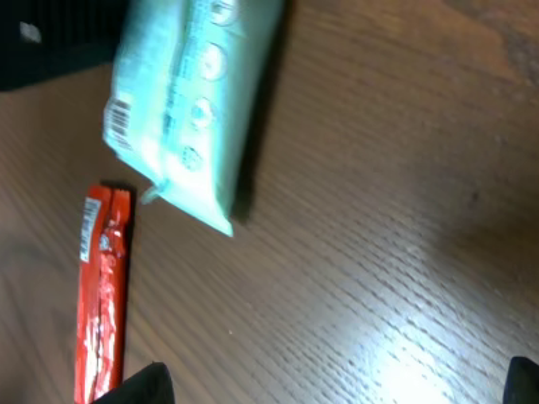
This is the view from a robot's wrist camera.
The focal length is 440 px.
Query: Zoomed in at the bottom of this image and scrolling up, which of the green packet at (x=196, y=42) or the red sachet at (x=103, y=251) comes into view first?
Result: the red sachet
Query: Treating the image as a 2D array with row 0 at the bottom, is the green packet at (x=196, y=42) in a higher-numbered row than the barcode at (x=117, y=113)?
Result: yes
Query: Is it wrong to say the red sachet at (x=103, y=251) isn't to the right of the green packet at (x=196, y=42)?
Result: no
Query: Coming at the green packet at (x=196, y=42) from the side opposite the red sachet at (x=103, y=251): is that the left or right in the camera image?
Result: right
